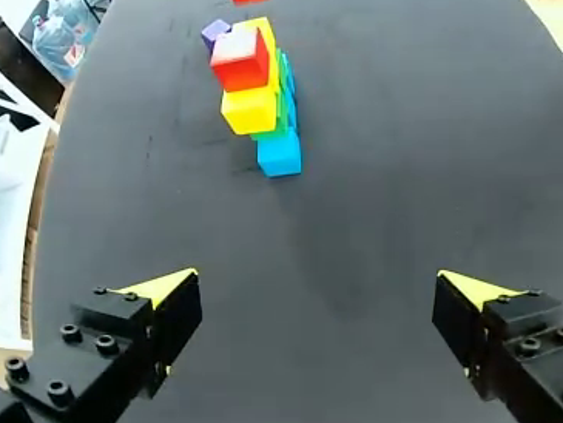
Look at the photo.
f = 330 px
Operator: Is it the case that point [446, 371] lies farther from the camera than point [324, 136]? Return a boolean.
Robot: False
Operator: Along the viewing direction, how far away is point [218, 224] (cm)?
Robot: 28.1
Operator: Determine whether point [113, 131] is positioned at a distance of less than 20cm from the camera. Return a boolean.
Robot: False
Operator: Is point [502, 54] set back farther from the camera than point [441, 360]? Return a boolean.
Robot: True
Operator: What depth would a depth sensor at the camera report for point [167, 125] (cm)?
Robot: 33.2
